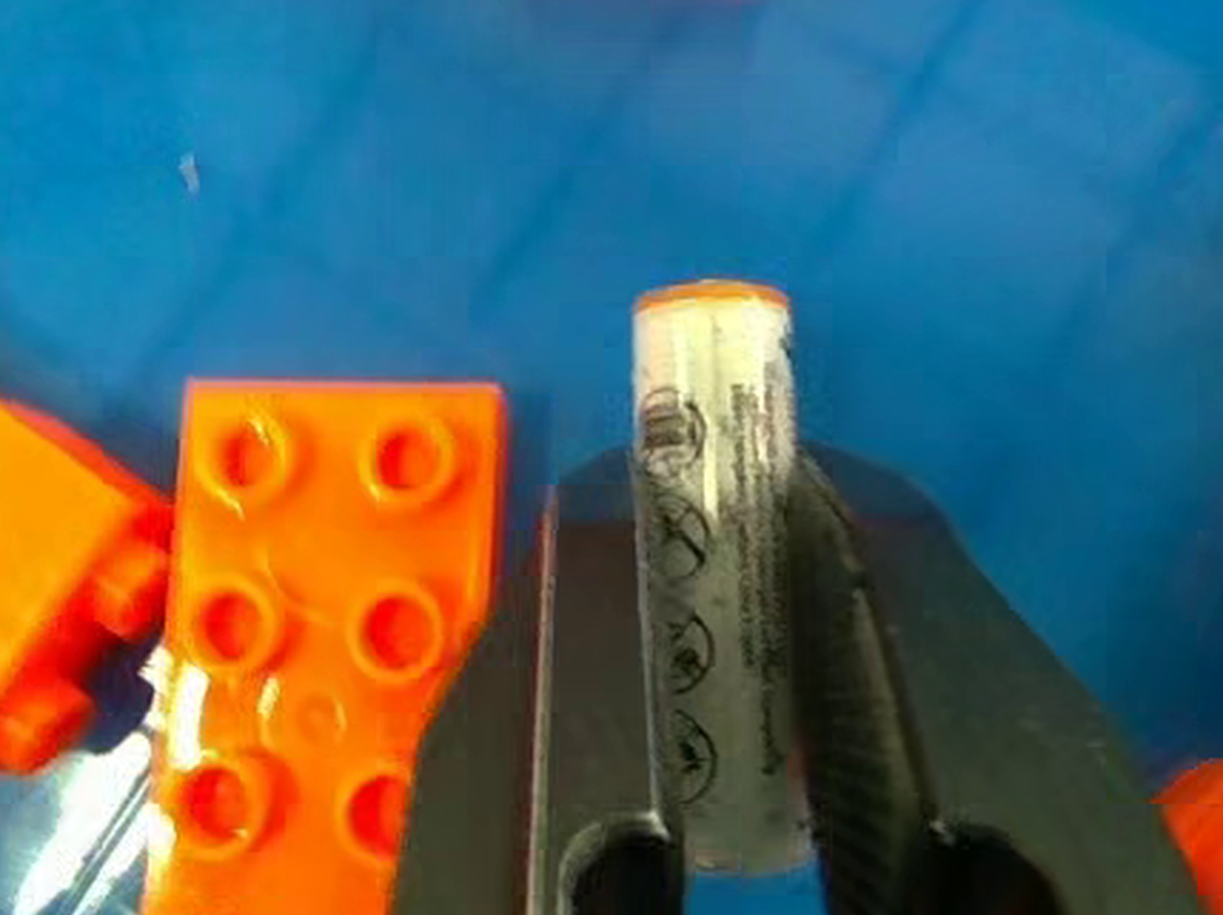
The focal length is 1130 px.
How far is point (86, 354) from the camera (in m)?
0.13
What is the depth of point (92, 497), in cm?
10.8
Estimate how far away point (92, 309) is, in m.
0.13
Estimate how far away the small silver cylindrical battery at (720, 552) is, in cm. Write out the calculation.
Physical size ≈ 4.8 cm
Edge pixels: (711, 283), (731, 870)
Size in pixels = √((731 − 711)² + (870 − 283)²) = 587 px
Depth = focal length × physical size / size in pixels = 1130 × 4.8 / 587 = 9.2 cm
